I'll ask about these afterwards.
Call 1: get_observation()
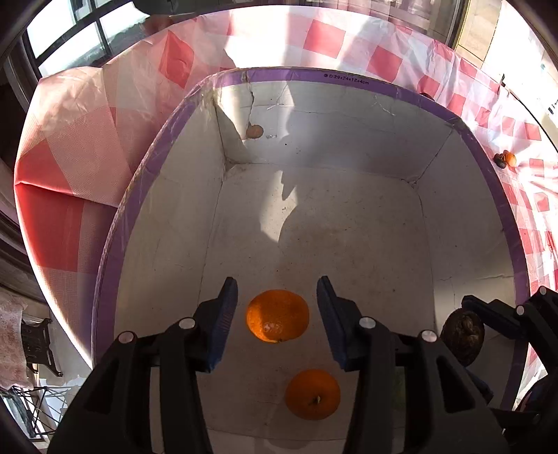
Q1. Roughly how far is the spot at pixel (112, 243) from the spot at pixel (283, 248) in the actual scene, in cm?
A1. 14.9 centimetres

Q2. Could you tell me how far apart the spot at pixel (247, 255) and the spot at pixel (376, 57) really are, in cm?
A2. 36.2 centimetres

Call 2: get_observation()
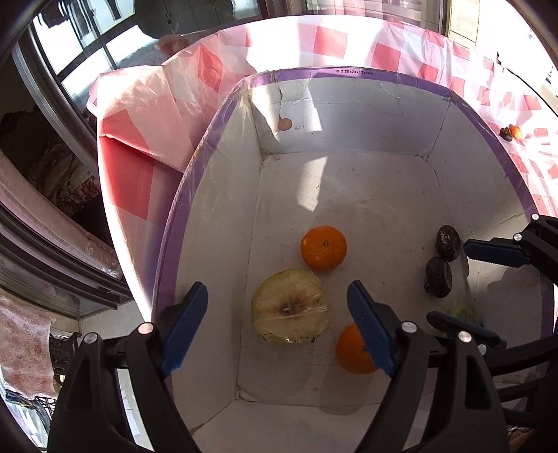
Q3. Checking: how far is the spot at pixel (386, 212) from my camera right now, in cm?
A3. 21.9 centimetres

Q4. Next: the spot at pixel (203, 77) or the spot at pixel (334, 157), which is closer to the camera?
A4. The spot at pixel (203, 77)

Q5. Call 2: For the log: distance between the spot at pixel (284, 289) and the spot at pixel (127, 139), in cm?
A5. 15.3 centimetres

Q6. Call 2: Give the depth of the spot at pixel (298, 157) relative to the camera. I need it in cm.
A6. 27.1 centimetres

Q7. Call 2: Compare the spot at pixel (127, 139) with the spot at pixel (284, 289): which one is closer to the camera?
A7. The spot at pixel (127, 139)

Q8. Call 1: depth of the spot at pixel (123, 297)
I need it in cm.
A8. 8.9 centimetres

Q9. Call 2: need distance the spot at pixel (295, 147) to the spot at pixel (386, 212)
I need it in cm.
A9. 14.0 centimetres

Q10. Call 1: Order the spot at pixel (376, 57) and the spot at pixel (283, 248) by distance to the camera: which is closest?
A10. The spot at pixel (283, 248)

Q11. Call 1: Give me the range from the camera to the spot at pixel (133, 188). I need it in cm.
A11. 9.6 centimetres

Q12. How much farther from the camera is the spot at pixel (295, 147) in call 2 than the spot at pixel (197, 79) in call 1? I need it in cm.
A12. 7.1 centimetres

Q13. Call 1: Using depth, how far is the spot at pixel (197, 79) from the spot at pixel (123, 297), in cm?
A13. 24.0 centimetres

